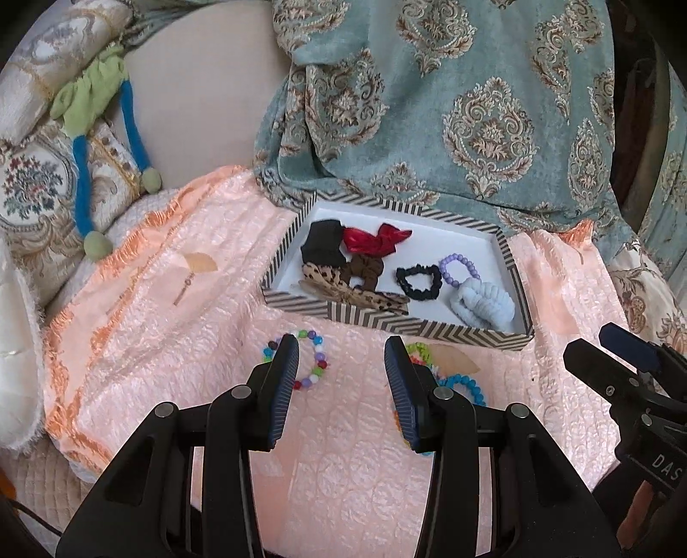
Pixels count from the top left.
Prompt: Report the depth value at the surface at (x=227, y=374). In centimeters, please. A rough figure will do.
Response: Close to 23cm.

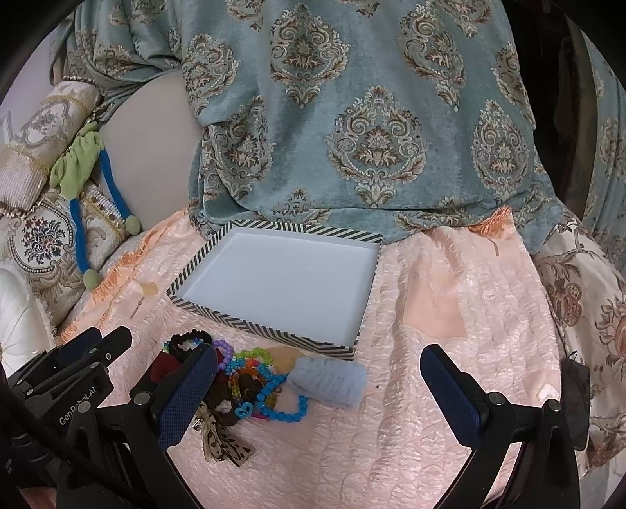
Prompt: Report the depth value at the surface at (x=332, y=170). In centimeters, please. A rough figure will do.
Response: Close to 47cm.

